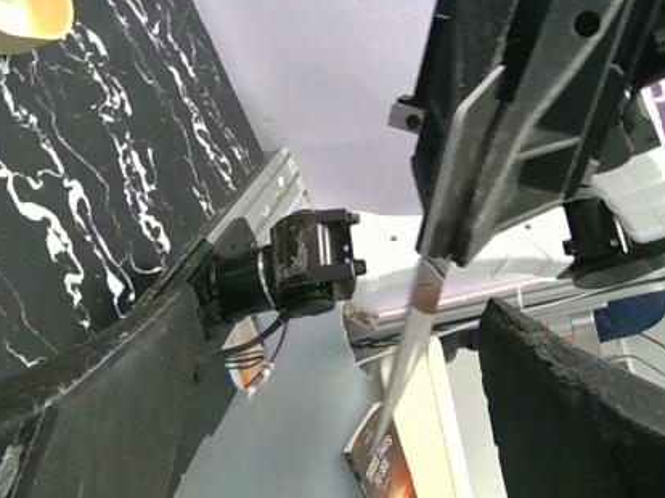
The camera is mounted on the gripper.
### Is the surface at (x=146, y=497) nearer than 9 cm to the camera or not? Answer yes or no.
no

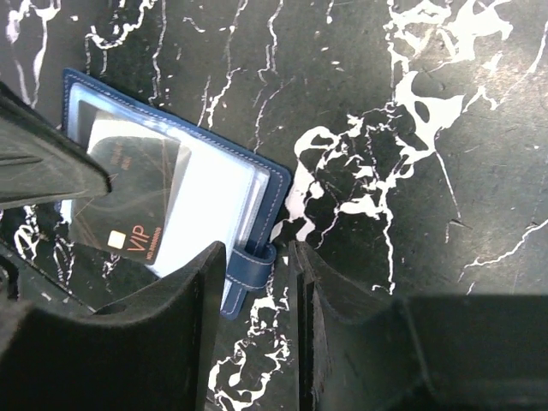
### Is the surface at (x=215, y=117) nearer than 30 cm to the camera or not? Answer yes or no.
yes

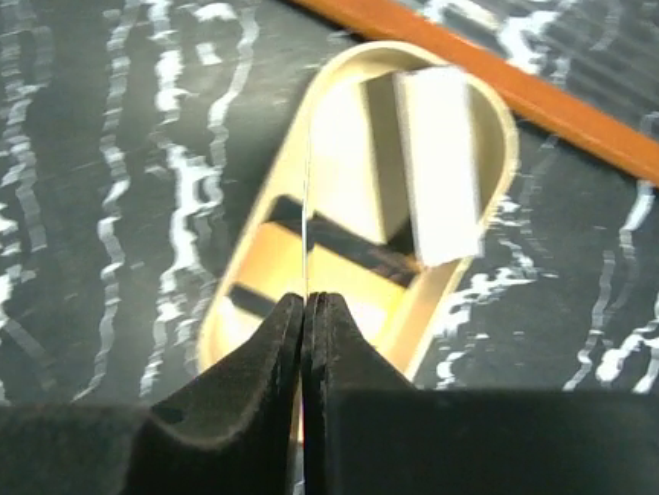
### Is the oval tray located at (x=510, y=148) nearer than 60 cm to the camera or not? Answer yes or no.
yes

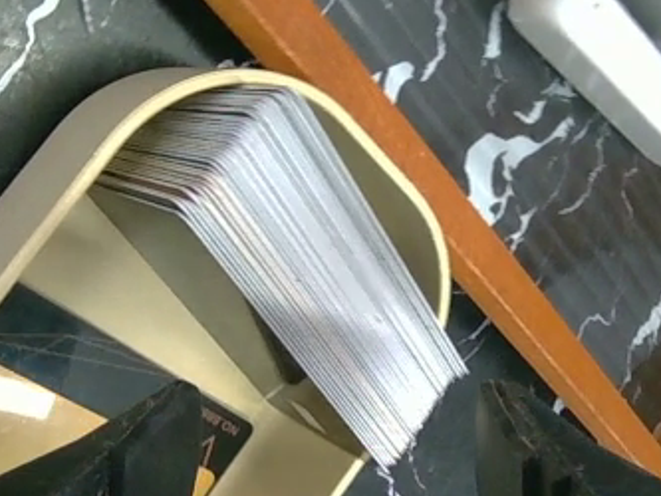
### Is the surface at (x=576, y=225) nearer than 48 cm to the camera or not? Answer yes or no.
yes

